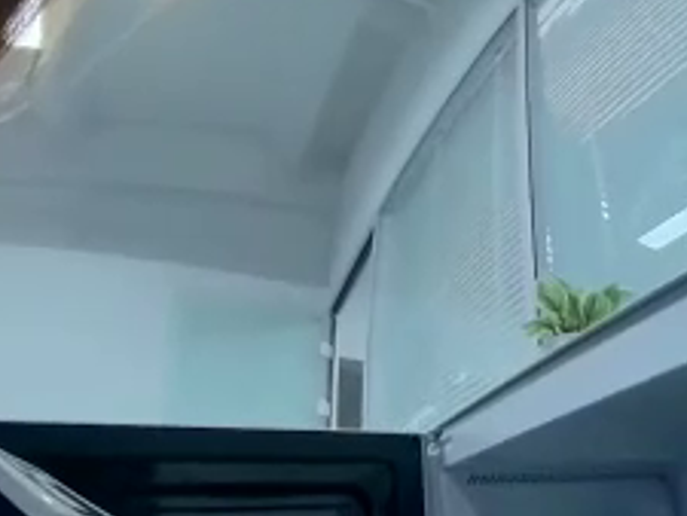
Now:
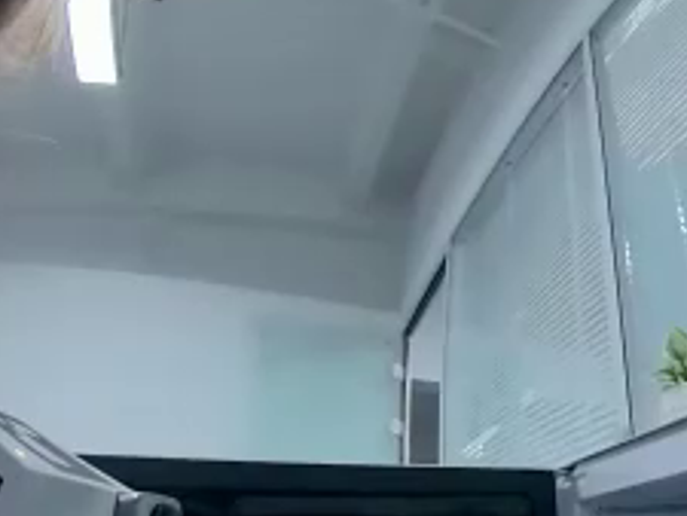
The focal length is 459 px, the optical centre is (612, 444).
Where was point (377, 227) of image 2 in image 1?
[309, 200]
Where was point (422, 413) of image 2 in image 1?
[349, 393]
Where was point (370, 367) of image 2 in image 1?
[298, 345]
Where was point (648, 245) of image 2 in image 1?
[568, 213]
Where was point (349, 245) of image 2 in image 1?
[279, 218]
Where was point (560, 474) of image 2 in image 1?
[427, 440]
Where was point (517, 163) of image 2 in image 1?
[448, 132]
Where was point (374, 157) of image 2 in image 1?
[308, 126]
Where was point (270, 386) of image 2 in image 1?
[192, 365]
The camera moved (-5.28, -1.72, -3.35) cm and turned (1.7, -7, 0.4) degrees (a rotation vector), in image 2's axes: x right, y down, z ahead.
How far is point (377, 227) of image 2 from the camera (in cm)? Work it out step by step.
In image 1: (309, 200)
Lens distortion: too large to triangulate
Estimated depth ≈ 265.5 cm
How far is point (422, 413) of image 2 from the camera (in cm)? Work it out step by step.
In image 1: (349, 393)
Lens distortion: too large to triangulate
Estimated depth ≈ 247.1 cm
